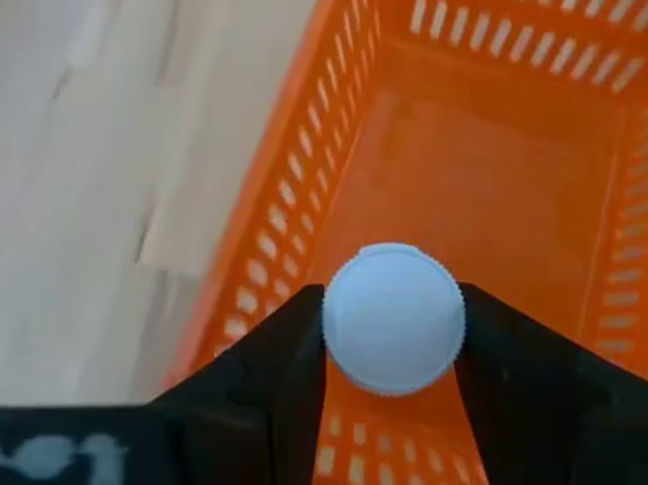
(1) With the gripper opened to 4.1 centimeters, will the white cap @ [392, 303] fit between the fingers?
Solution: Yes
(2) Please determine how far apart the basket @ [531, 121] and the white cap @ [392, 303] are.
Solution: 110 millimeters
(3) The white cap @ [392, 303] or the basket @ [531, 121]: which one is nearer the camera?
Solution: The white cap
